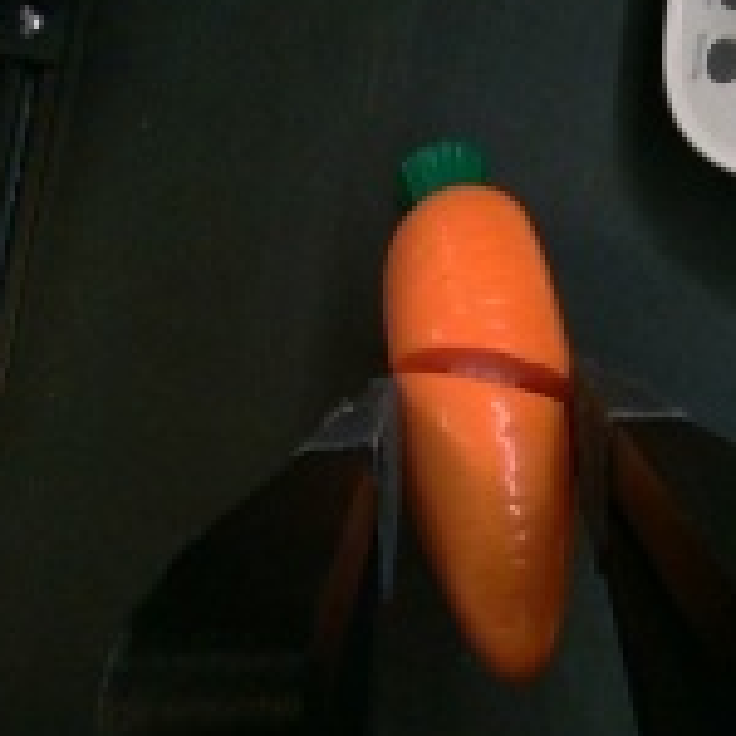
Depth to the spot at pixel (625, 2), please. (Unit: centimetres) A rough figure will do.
It's roughly 22 centimetres from the lens.
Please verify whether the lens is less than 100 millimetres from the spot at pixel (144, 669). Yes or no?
yes
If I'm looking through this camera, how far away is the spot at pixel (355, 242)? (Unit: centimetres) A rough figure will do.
Roughly 23 centimetres.
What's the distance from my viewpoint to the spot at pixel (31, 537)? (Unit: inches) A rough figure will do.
The depth is 10 inches.
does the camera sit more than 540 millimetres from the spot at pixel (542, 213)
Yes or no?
no
